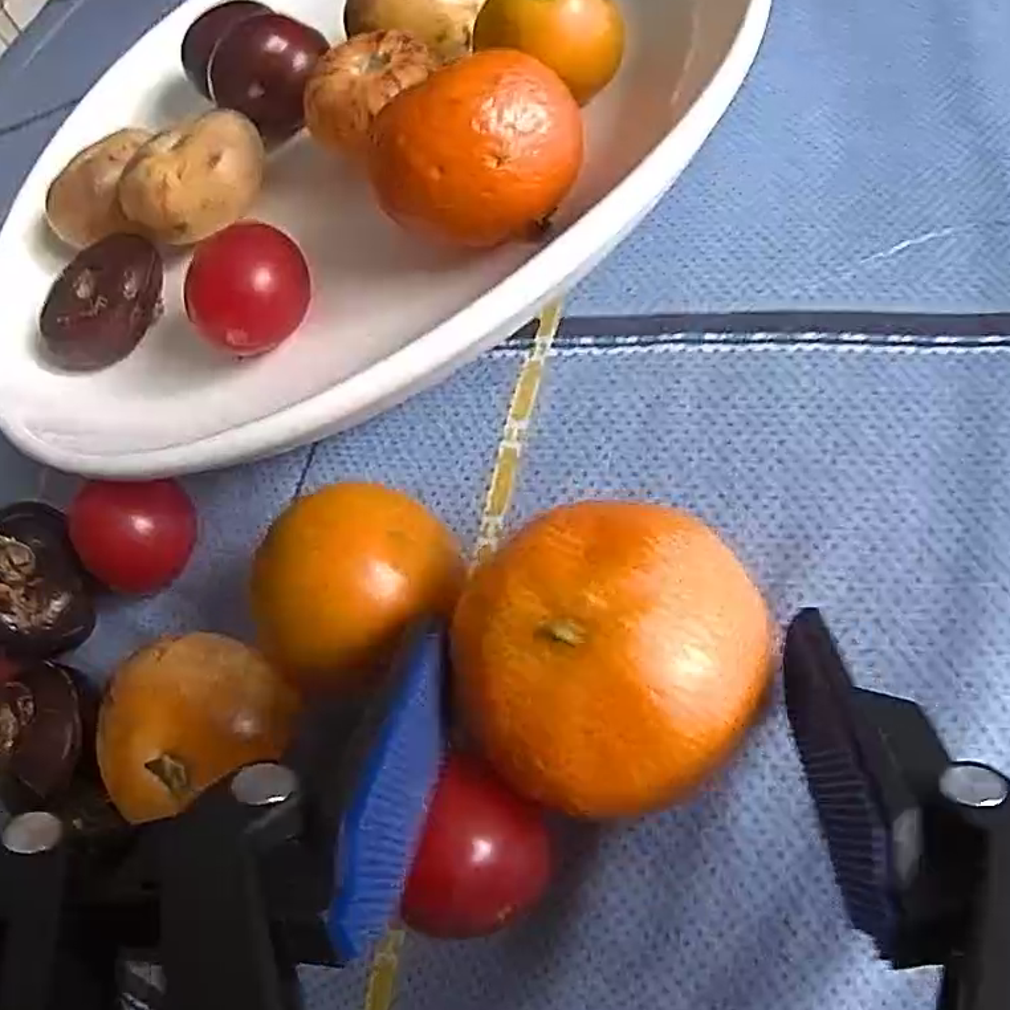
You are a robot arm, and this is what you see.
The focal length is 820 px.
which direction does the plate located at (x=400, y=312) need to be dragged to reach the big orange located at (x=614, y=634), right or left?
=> right
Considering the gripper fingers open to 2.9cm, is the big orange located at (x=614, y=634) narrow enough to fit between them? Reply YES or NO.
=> NO
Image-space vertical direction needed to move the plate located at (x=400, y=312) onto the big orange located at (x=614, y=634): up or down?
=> down
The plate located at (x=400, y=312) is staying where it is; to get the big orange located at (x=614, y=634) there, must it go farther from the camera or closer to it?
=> farther
